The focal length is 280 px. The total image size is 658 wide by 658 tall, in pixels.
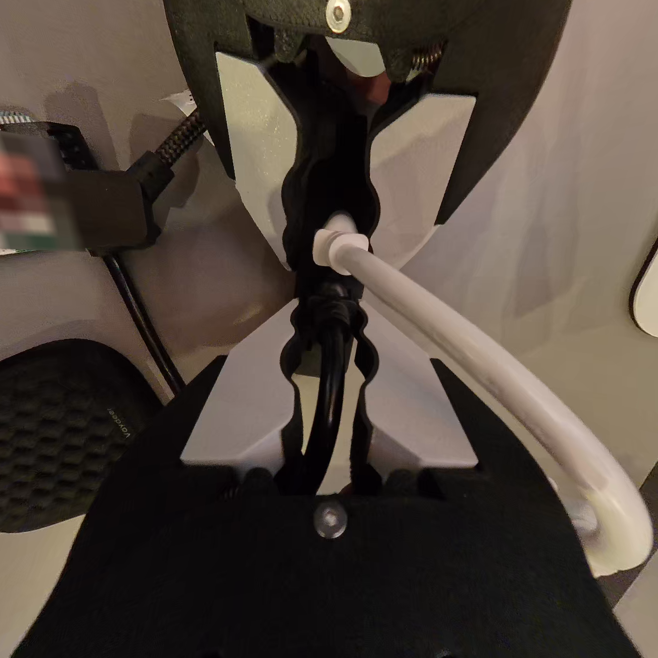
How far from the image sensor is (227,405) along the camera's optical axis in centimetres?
7.6

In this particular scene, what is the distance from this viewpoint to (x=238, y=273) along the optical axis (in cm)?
17.5

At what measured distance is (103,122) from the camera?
15.2 cm

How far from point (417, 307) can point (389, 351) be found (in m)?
0.036

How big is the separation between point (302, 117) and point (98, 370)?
19.4cm

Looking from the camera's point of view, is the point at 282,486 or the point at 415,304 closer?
the point at 415,304

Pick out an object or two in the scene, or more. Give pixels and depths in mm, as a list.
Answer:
- black plug (329, 306): 116 mm

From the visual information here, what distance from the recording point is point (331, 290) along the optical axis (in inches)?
4.97

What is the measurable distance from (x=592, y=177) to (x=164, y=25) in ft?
0.796

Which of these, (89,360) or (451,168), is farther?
(89,360)

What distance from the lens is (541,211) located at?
16.3cm

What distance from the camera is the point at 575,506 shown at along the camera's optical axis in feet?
0.721

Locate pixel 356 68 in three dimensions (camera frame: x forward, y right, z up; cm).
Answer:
(9.6, 1.0, 9.1)

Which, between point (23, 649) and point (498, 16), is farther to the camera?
point (498, 16)

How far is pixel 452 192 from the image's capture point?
0.302 feet

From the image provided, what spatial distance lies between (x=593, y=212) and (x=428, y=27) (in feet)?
0.550

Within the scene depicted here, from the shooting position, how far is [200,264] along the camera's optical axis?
174 mm

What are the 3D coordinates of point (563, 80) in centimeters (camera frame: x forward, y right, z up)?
(14.4, 12.2, 12.9)
